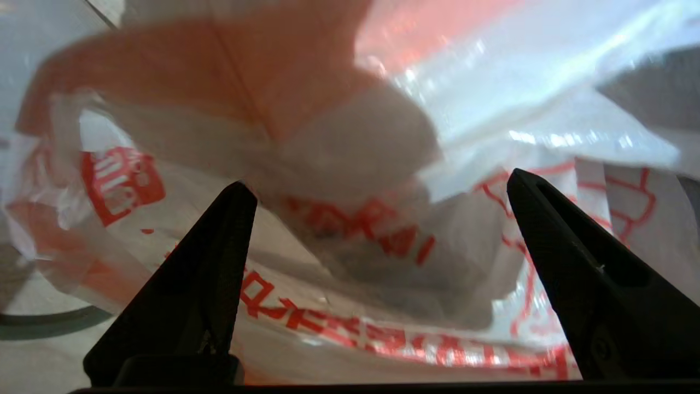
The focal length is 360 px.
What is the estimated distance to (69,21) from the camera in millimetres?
245

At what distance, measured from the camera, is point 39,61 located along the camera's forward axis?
0.240 metres

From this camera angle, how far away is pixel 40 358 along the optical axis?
0.396 m

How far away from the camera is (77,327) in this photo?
0.388 m

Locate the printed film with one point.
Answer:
(350, 230)

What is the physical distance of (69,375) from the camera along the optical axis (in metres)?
0.412

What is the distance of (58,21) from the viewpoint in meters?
0.242

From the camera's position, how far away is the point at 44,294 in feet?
1.228
